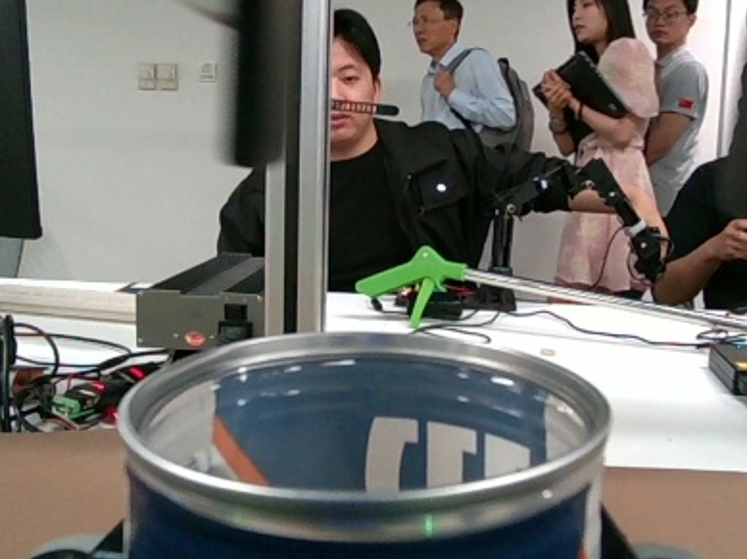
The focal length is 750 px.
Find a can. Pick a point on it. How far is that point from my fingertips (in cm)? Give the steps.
Where the fingertips would meet: at (381, 515), depth ≈ 16.4 cm
Can: at (365, 552), depth ≈ 8.2 cm
Ahead = object depth − fingertip depth = 8.2 − 16.4 = -8.2 cm
Right of the fingertips ≈ 0.3 cm
Down from the fingertips ≈ -2.7 cm
Total distance = √(ahead² + right² + down²) = √((-8.2)² + 0.3² + (-2.7)²) = 8.6 cm
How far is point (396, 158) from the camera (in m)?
1.643
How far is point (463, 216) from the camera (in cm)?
172.6
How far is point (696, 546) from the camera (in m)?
0.473
